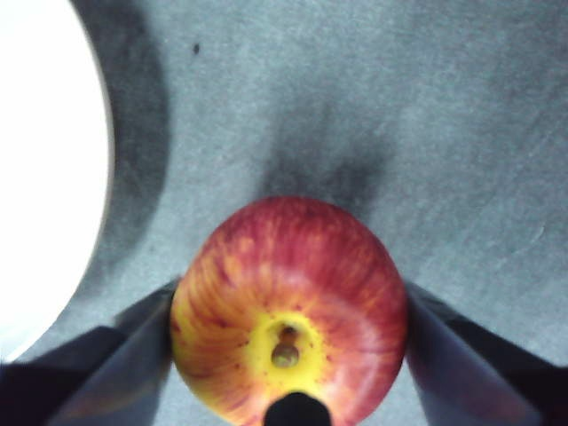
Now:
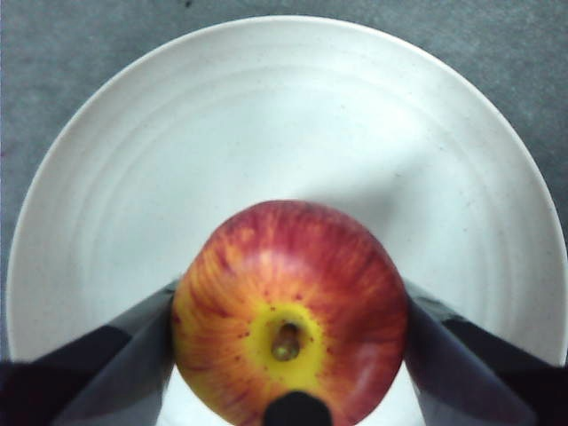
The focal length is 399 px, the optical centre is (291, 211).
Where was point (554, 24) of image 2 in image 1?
out of view
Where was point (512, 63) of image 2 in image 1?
out of view
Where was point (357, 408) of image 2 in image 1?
moved
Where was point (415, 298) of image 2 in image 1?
on the gripper
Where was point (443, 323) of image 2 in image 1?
on the gripper
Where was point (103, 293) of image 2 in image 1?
out of view
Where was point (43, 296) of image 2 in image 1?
out of view
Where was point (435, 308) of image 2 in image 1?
on the gripper
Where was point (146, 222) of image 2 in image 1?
out of view
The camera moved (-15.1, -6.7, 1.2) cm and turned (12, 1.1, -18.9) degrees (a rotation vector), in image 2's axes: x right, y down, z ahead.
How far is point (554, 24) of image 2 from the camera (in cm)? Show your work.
Match in image 1: out of view, so can't triangulate
Estimated depth ≈ 17.6 cm
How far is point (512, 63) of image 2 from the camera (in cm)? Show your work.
Match in image 1: out of view, so can't triangulate
Estimated depth ≈ 17.5 cm
